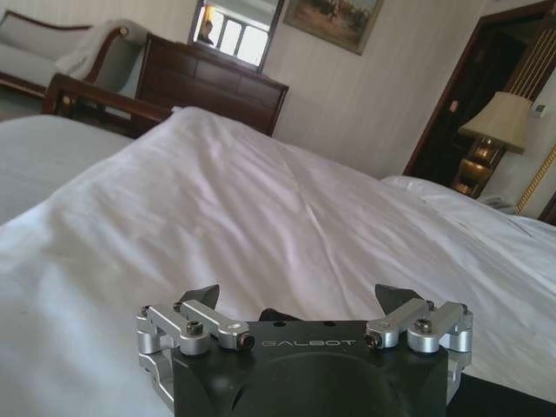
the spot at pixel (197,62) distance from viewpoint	2721 millimetres
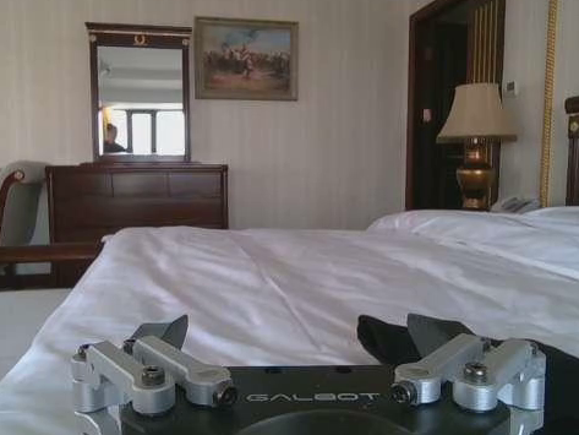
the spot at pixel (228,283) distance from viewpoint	951 millimetres
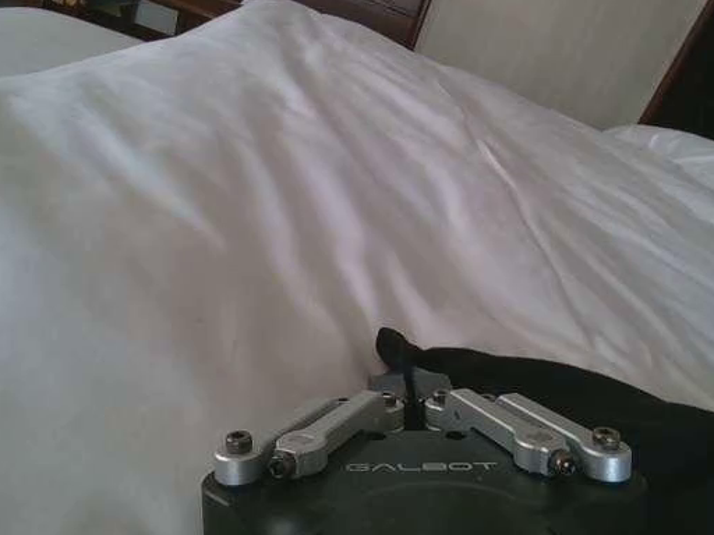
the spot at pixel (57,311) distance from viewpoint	167 millimetres
